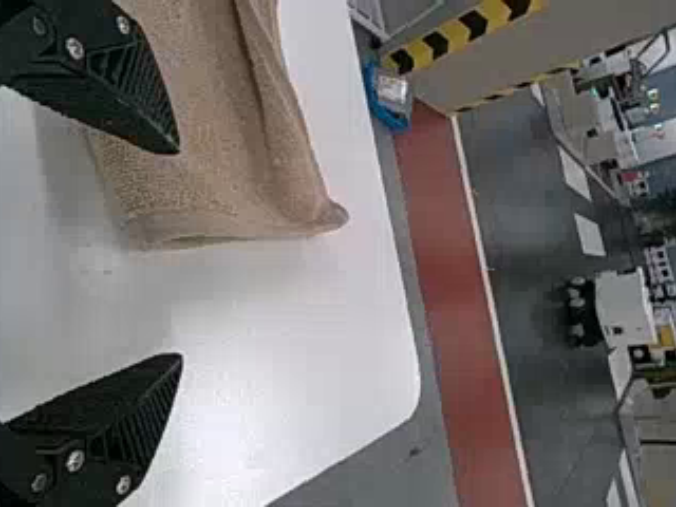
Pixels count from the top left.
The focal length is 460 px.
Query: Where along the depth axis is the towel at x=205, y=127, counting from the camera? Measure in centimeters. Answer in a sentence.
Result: The range from the camera to the towel at x=205, y=127 is 26.4 centimeters.
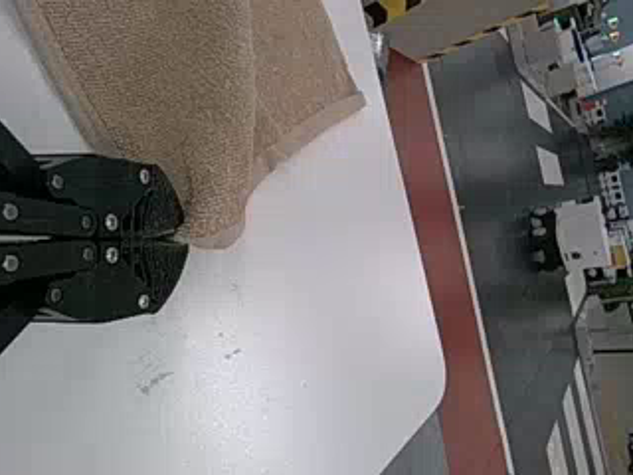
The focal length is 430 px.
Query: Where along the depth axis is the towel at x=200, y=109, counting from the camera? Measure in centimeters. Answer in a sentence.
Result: The range from the camera to the towel at x=200, y=109 is 22.5 centimeters.
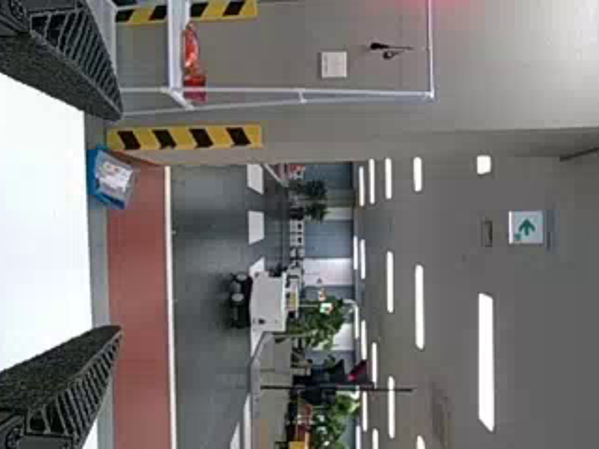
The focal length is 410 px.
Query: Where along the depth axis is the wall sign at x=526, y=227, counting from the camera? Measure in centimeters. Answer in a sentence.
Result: The range from the camera to the wall sign at x=526, y=227 is 284.2 centimeters.
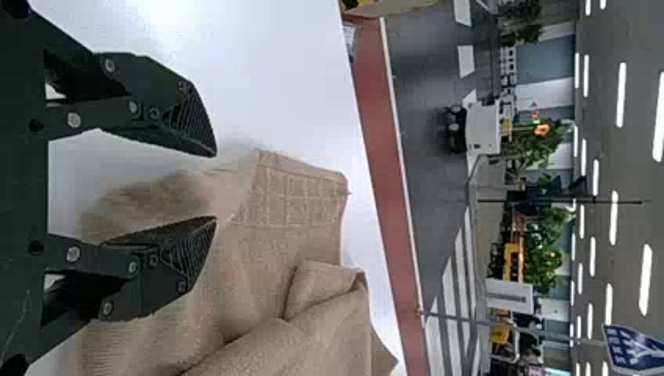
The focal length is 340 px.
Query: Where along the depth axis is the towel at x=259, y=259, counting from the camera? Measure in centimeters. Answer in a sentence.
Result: The range from the camera to the towel at x=259, y=259 is 31.2 centimeters.
